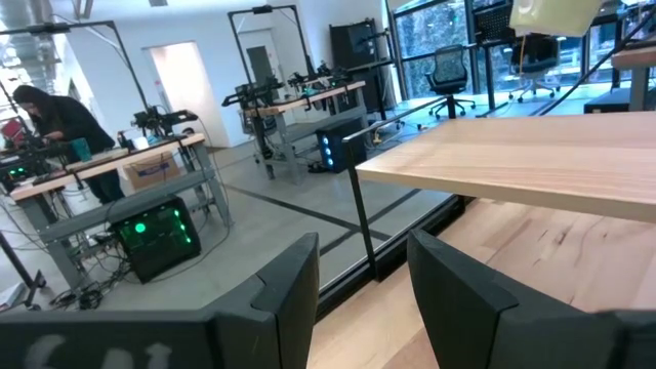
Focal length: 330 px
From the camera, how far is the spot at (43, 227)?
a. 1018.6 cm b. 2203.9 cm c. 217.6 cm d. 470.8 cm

c

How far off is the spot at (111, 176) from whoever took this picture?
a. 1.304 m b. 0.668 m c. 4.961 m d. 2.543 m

d

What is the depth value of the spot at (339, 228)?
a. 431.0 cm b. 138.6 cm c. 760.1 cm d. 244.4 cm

d

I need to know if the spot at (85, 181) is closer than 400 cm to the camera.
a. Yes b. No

a

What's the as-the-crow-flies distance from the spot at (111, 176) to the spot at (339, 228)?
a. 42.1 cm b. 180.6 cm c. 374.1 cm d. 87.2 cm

b

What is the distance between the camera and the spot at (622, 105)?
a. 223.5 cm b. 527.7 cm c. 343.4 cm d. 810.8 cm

a

